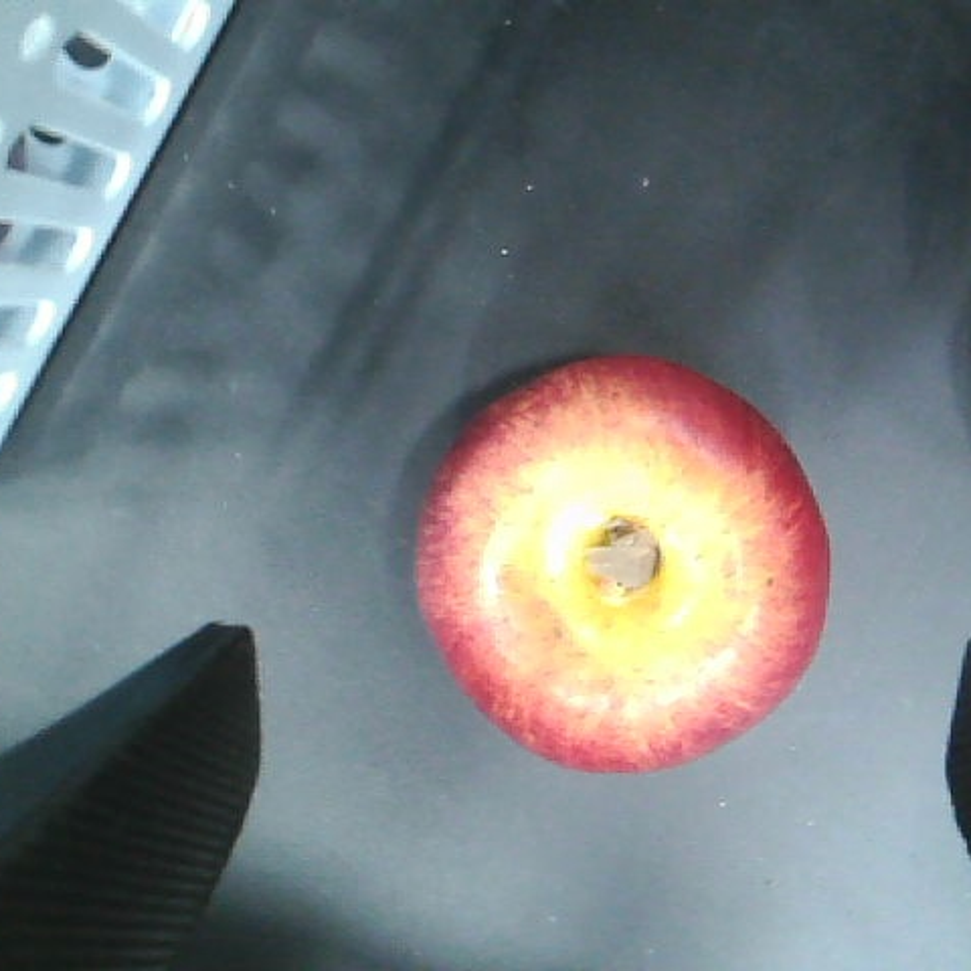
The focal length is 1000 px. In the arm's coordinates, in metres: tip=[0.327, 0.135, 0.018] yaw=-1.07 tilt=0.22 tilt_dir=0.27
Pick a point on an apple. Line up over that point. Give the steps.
Apple: at (624, 551)
Spot straight below the gripper: (606, 584)
Offset right in the picture ≈ 0.003 m
Offset up in the picture ≈ 0.005 m
Picture right, in the arm's axes = (cos(yaw), sin(yaw)) = (cos(-1.07), sin(-1.07)) = (0.480, -0.877)
Picture up, in the arm's axes = (-sin(yaw), cos(yaw)) = (0.877, 0.480)
Move = offset right × picture right + offset up × picture up = 0.003 × (0.480, -0.877) + 0.005 × (0.877, 0.480) = (0.006, 0.000) m
Goal = tip + move = (0.327, 0.135) + (0.006, 0.000) = (0.333, 0.135) m
Distance to move = √(0.006² + 0.000²) = 0.006 m
Already lined up (within 0.02 m)? 0.006 < 0.02, so yes
